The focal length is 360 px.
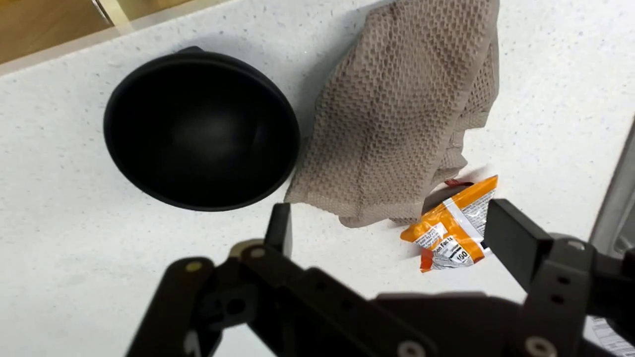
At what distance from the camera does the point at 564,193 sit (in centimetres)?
42.9

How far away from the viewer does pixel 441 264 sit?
0.39 m

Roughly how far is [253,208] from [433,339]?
291mm

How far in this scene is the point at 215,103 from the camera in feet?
0.89

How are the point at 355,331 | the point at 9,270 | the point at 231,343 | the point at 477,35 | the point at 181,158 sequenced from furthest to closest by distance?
the point at 231,343 → the point at 9,270 → the point at 181,158 → the point at 477,35 → the point at 355,331

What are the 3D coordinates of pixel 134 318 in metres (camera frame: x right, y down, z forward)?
(-0.224, 0.170, 0.441)

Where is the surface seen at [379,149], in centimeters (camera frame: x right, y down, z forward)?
(4.6, -2.2, 28.0)

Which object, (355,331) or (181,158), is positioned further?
(181,158)

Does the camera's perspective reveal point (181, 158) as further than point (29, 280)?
No

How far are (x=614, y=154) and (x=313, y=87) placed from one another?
348 mm

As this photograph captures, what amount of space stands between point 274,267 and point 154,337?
0.04 m

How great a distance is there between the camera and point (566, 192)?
42.8 cm

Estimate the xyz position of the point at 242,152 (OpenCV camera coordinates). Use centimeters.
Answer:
(-6.4, -2.1, 29.9)

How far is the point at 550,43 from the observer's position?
301mm

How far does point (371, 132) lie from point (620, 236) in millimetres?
482

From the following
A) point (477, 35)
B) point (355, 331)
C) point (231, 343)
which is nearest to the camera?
point (355, 331)

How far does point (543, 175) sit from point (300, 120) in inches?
11.20

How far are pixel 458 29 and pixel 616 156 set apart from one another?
294 mm

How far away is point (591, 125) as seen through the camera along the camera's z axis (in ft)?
1.20

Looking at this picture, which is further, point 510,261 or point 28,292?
point 28,292

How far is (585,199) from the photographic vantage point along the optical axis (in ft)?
1.45

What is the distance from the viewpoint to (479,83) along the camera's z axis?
0.952ft

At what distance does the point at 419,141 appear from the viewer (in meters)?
0.29
